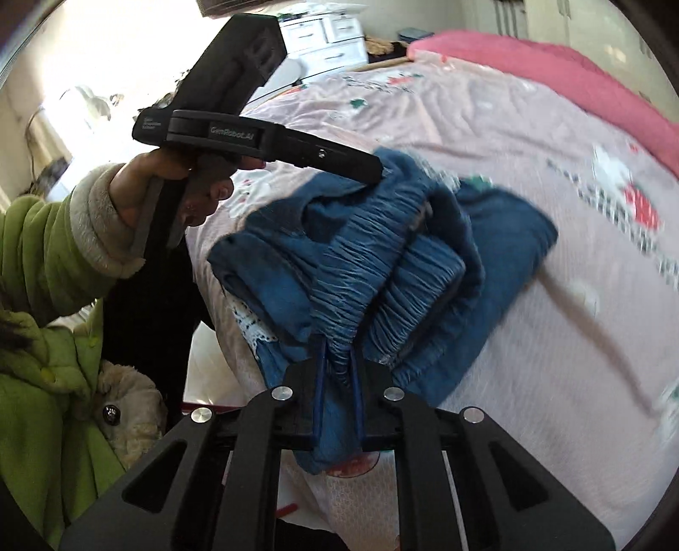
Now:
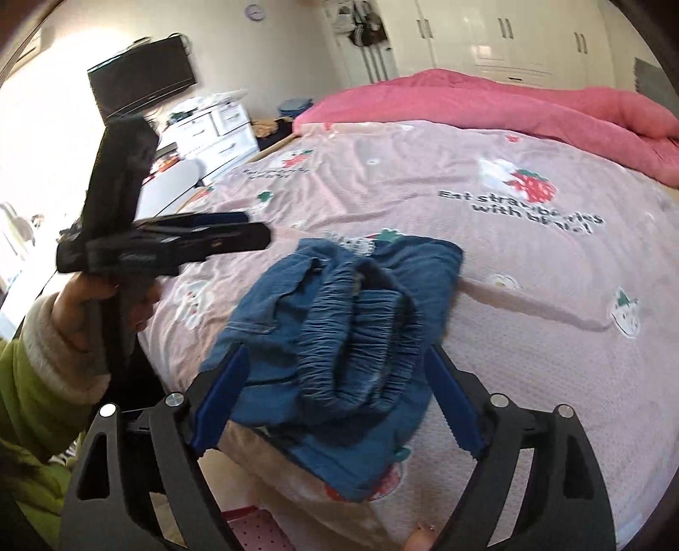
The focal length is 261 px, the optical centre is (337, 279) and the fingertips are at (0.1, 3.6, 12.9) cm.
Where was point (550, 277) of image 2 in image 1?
[632, 317]
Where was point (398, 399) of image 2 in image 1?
[409, 382]
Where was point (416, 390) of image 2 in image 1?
[438, 379]
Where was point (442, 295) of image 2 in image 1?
[516, 274]
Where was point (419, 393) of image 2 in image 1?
[438, 384]
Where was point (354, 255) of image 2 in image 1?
[432, 182]
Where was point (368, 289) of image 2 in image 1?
[429, 236]
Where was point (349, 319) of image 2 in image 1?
[394, 260]
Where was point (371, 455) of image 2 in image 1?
[347, 431]
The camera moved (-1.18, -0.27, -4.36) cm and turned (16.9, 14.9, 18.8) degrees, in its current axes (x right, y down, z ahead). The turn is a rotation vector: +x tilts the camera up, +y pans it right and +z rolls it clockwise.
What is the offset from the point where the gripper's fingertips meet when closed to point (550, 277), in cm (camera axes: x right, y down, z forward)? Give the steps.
In image 1: (632, 317)
Lens distortion: too large to triangulate
Estimated depth ~ 19.3 cm
Right of the camera ~ 21.0 cm
Down from the camera ~ -0.2 cm
Offset = (right, down, depth) - fingertips = (21.0, -0.2, 19.3) - (0.1, 3.6, 12.9) = (20.9, -3.8, 6.4) cm
Is that point where the fingertips would close? no
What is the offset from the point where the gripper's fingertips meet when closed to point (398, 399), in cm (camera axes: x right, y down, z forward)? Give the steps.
In image 1: (409, 382)
Lens distortion: too large to triangulate
Estimated depth ~ 15.9 cm
Right of the camera ~ 4.1 cm
Down from the camera ~ 8.1 cm
Offset = (right, down, depth) - fingertips = (4.1, 8.1, 15.9) - (0.1, 3.6, 12.9) = (4.0, 4.5, 3.0) cm
Is that point where the fingertips would close? no
